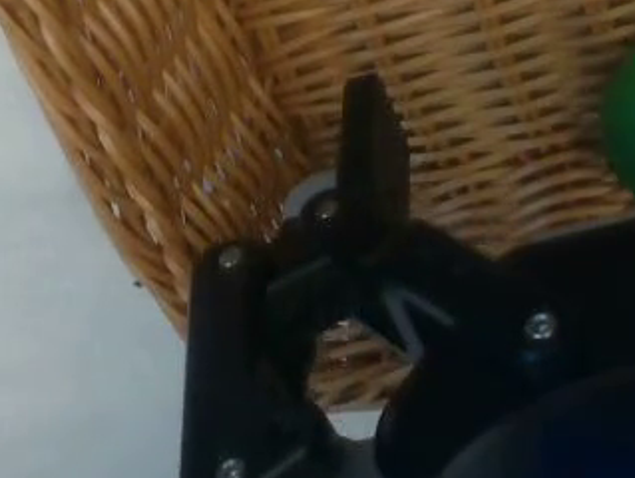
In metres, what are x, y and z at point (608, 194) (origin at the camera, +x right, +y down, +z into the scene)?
(0.074, -0.011, 0.304)

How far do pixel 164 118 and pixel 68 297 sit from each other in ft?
0.37

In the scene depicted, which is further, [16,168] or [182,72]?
[16,168]

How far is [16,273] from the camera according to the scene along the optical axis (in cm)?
37.2

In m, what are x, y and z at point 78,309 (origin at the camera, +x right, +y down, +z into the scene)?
(-0.071, 0.021, 0.375)

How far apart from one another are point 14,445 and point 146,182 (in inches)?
6.68

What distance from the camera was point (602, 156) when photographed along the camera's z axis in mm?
297

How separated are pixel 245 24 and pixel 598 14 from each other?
8.5 cm

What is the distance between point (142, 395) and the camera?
0.39 metres

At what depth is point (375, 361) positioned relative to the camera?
294 millimetres

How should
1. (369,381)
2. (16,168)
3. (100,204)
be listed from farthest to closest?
(16,168), (369,381), (100,204)

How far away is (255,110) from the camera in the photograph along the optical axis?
0.30 metres

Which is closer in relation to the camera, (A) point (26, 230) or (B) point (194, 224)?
(B) point (194, 224)

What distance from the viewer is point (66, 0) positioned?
25.3cm

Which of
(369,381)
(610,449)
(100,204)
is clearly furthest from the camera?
(369,381)

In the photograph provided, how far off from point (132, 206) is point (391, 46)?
0.07m

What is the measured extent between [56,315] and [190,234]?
107mm

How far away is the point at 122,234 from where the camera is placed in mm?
276

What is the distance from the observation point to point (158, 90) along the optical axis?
0.906 ft

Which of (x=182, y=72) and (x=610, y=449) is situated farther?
(x=182, y=72)

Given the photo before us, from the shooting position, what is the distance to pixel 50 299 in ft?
1.23

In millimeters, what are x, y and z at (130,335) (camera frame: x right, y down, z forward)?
(-56, 29, 376)

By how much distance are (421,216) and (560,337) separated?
18.1 centimetres
